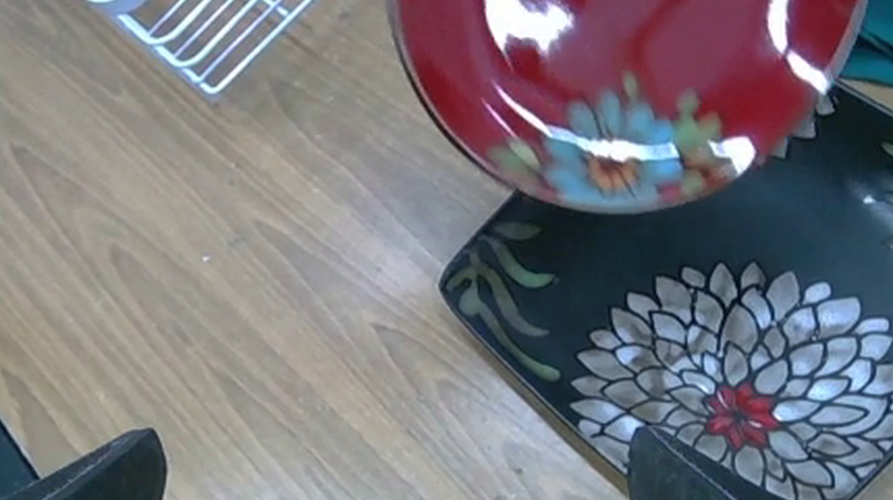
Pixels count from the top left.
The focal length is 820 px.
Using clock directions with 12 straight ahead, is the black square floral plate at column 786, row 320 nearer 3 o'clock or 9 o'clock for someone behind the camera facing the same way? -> 3 o'clock
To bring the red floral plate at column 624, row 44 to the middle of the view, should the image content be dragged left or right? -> left
